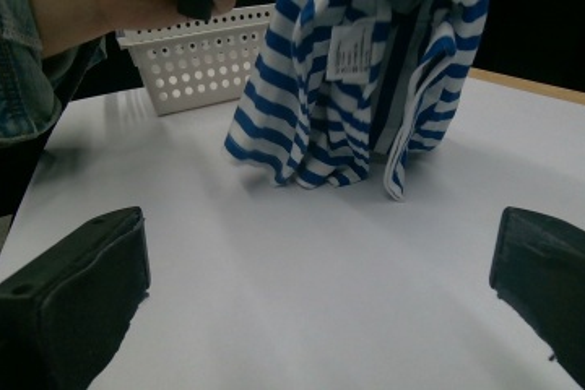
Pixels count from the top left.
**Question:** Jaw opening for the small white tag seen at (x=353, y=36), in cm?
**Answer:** It measures about 2.3 cm.

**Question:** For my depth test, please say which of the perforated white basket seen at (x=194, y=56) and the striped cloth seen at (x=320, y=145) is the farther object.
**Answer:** The perforated white basket is the more distant one.

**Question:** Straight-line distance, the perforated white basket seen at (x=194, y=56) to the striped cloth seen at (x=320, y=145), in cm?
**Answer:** It comes to 23.0 cm.

